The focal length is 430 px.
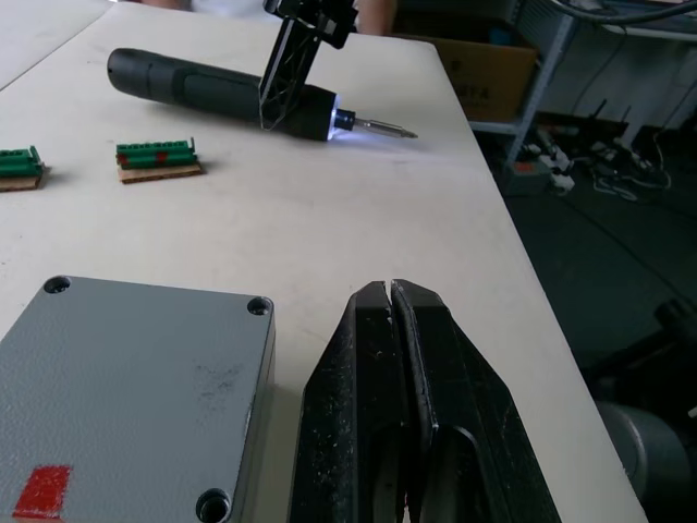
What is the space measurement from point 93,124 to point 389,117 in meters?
0.236

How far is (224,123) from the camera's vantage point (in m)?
0.340

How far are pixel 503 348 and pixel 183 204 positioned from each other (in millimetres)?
202

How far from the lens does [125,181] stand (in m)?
0.272

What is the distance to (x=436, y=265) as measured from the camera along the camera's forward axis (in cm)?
24.7

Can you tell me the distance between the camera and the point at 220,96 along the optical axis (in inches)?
12.26

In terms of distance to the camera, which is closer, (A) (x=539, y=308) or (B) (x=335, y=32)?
(A) (x=539, y=308)

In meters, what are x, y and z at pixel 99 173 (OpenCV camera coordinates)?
(-0.161, -0.056, 0.277)

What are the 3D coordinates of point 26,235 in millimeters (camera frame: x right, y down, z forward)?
(-175, -13, 232)

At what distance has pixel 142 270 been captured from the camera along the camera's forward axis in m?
0.223

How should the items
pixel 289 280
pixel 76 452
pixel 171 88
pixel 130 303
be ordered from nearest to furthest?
pixel 76 452
pixel 130 303
pixel 289 280
pixel 171 88

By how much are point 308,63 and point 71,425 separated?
25.4 cm

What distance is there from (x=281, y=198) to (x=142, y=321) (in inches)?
6.27

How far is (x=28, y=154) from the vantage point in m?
0.259

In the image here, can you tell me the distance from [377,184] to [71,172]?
0.201m

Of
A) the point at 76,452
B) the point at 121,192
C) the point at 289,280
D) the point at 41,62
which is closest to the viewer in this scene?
the point at 76,452

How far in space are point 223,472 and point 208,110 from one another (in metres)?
0.281

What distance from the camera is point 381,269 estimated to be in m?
0.241

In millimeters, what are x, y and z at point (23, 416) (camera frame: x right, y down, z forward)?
(-84, 41, 110)

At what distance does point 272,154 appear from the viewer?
31.6cm

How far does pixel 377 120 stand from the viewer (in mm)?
373

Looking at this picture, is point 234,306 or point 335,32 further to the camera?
point 335,32

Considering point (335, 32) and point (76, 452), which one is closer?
point (76, 452)
